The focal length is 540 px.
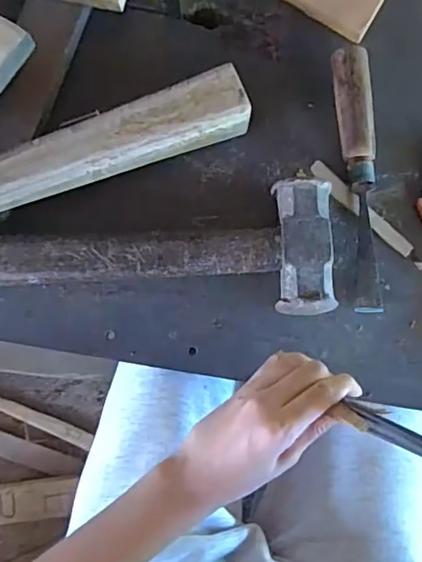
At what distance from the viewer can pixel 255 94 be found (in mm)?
495

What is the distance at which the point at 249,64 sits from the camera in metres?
0.501

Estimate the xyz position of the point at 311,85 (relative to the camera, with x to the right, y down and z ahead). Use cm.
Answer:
(9.5, -18.3, 49.1)

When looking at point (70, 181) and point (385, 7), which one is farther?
point (385, 7)

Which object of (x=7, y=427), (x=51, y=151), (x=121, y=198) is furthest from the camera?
(x=7, y=427)

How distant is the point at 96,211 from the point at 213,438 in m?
0.222

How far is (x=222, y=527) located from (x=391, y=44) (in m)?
0.463

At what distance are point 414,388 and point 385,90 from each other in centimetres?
27.9

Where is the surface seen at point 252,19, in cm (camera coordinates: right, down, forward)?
(4.1, -25.0, 50.8)

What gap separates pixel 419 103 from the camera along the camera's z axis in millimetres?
495

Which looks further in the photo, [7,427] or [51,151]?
[7,427]

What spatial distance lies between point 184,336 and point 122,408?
0.081 m

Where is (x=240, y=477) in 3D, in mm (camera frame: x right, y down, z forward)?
(21, 129, 352)

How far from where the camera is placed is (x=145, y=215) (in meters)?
0.474

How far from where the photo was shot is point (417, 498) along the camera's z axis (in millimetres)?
447

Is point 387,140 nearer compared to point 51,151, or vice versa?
point 51,151

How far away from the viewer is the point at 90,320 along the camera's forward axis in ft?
1.503

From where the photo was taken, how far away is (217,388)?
46.0cm

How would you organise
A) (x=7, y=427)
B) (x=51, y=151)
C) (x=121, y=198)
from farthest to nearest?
(x=7, y=427) > (x=121, y=198) > (x=51, y=151)

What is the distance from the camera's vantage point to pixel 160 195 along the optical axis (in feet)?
1.563

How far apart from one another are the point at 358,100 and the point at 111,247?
24.7 centimetres

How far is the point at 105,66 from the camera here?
19.65 inches

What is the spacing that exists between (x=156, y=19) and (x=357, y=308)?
1.066 feet
